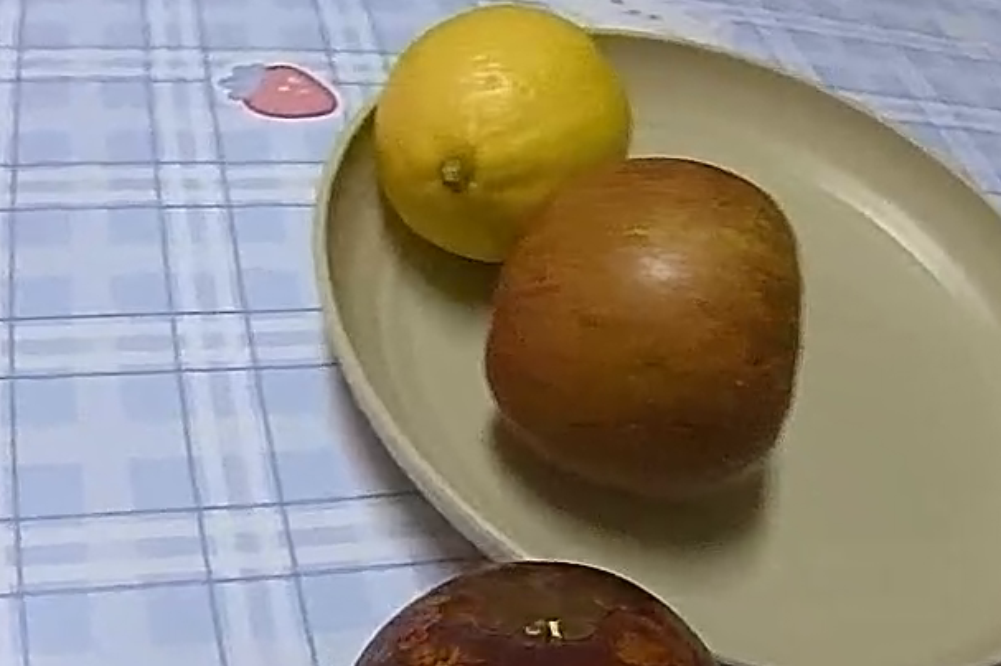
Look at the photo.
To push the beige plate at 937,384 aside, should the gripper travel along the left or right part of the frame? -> right
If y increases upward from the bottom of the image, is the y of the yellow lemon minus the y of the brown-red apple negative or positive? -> positive
